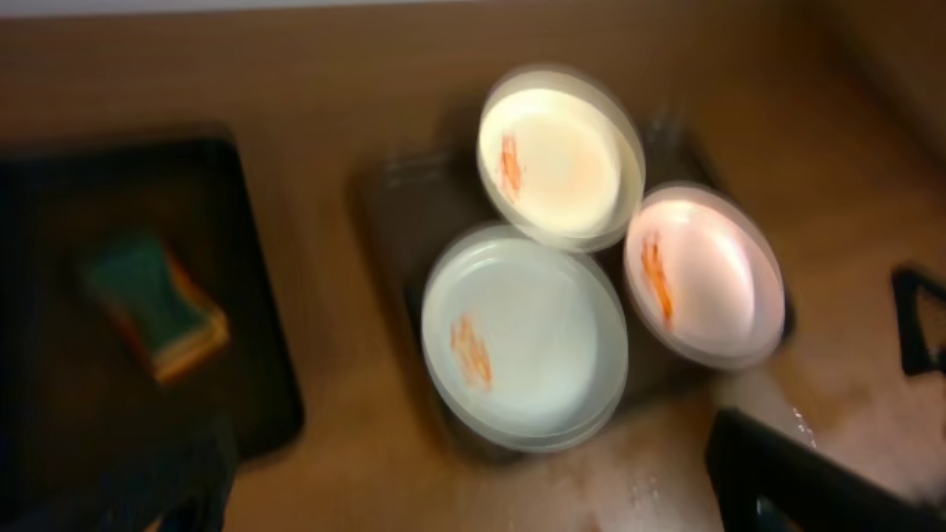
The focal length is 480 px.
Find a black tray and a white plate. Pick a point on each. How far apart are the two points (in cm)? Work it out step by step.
Black tray: pixel (86, 408), depth ≈ 32.5 cm
White plate: pixel (518, 297), depth ≈ 44.5 cm
Offset in the image plane ≈ 31.3 cm
Depth offset = 44.5 - 32.5 = 12.0 cm
Straight-line distance = sqrt(offset in the image plane^2 + depth offset^2) = sqrt(31.3^2 + 12.0^2) = 33.5 cm
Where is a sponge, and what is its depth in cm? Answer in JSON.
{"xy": [169, 319], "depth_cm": 34.8}
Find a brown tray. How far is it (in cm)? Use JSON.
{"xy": [424, 200], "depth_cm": 47.0}
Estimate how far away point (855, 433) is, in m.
0.483
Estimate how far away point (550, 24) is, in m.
0.639
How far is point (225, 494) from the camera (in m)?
0.092
